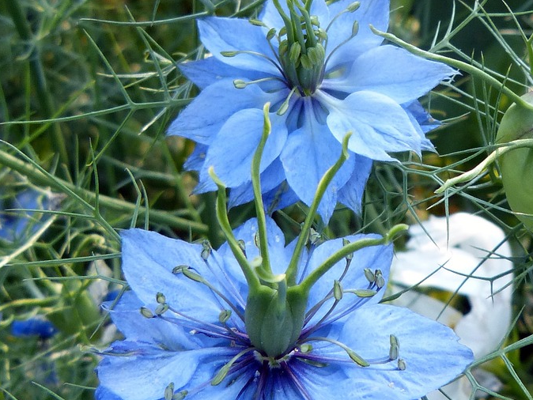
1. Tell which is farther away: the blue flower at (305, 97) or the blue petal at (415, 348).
The blue flower, I'd say.
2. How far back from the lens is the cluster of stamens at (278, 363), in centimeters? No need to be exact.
Maybe 15 centimeters.
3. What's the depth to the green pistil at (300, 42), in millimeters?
Close to 161 millimeters.
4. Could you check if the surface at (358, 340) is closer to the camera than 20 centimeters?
Yep
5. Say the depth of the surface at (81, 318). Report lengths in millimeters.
The depth is 206 millimeters.
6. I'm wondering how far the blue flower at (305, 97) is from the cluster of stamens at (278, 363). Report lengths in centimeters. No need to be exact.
Best guess: 4 centimeters.
